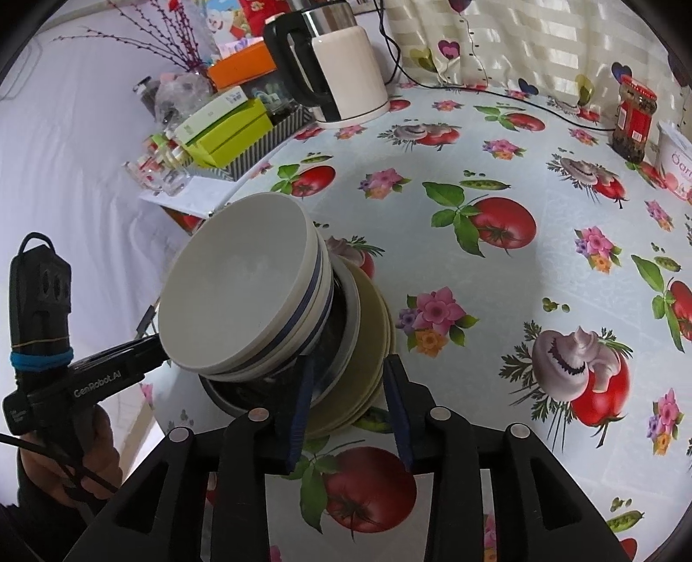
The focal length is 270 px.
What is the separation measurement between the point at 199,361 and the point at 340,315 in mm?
83

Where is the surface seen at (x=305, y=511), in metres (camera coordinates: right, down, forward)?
(-0.029, 0.167, 0.141)

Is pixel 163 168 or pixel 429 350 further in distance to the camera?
pixel 163 168

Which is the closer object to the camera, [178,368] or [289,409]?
[289,409]

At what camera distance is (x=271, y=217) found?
14.5 centimetres

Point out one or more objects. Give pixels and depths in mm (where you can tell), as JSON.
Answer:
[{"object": "red-lidded jar", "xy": [634, 119]}, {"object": "table", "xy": [521, 302], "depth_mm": 175}, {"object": "white tub", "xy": [678, 162]}, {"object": "white kettle", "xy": [342, 75], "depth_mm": 338}]

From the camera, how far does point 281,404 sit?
0.265 ft

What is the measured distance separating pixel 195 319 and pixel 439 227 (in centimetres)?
21.2

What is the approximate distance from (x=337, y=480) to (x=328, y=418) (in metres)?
0.056

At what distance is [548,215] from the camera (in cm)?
20.3

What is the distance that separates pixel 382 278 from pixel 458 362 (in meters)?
0.095

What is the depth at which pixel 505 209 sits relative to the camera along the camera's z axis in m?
0.223

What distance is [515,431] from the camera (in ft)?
0.200

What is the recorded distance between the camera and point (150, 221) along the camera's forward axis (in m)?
0.854

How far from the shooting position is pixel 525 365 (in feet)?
0.494

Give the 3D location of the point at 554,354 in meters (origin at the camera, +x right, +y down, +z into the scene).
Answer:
(0.150, 0.050, 0.145)

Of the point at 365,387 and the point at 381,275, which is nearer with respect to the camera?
the point at 365,387

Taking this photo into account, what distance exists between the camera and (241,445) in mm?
59
